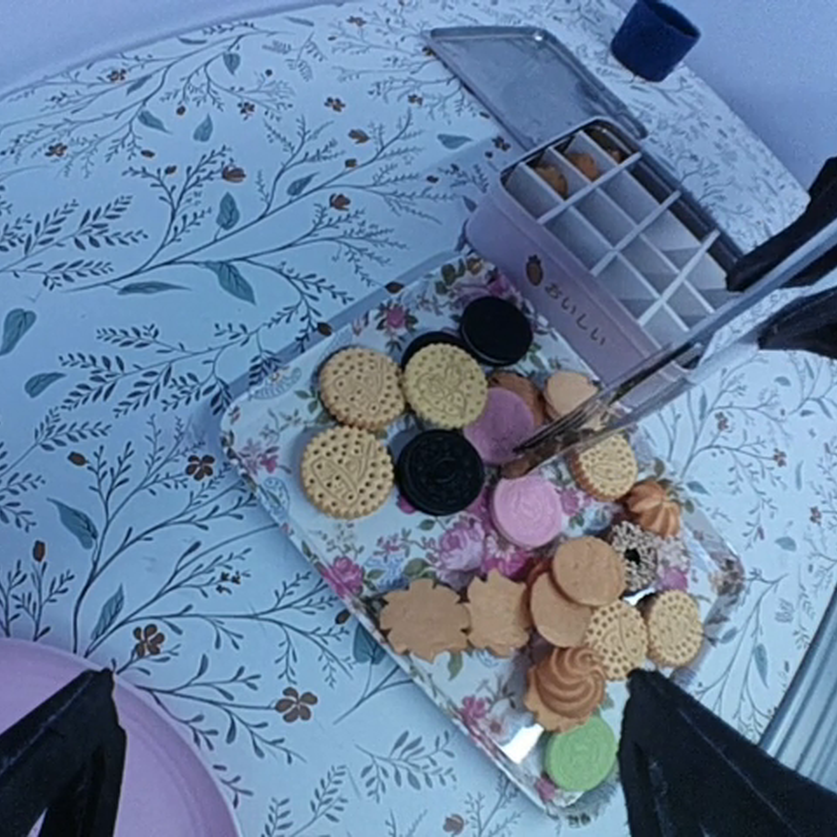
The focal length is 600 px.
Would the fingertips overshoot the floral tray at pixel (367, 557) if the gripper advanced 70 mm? No
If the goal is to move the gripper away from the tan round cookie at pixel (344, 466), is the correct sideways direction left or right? right
